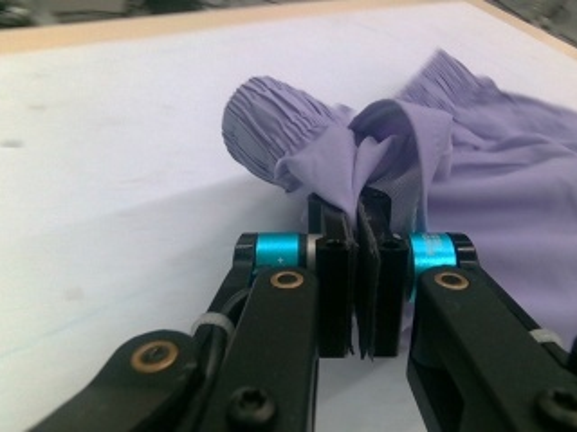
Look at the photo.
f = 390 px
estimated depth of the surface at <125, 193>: 0.195 m
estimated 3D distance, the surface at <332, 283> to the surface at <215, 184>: 0.134 m
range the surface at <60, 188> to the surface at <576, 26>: 3.301 m
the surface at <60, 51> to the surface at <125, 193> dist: 0.146 m
